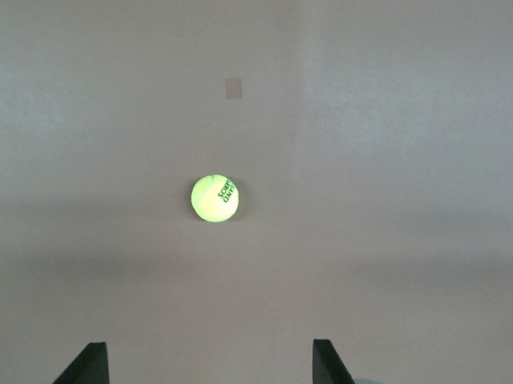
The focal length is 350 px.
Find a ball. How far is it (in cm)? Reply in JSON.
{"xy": [214, 194], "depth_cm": 49.1}
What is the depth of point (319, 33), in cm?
49.0
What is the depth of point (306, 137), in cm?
51.9
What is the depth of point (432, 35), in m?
0.496
